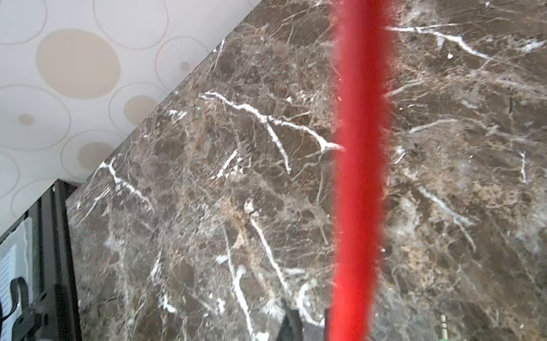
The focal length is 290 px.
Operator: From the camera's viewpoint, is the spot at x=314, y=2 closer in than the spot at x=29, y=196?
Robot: yes
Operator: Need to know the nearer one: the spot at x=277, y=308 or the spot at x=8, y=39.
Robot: the spot at x=277, y=308
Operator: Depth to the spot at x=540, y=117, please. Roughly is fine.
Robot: about 20 centimeters
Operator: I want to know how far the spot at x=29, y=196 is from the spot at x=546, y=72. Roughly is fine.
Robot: about 75 centimeters
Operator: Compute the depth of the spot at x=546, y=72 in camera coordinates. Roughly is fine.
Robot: about 21 centimeters
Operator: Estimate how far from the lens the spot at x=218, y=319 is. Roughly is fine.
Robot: about 28 centimeters
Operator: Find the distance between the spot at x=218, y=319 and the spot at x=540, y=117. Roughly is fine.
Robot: about 32 centimeters
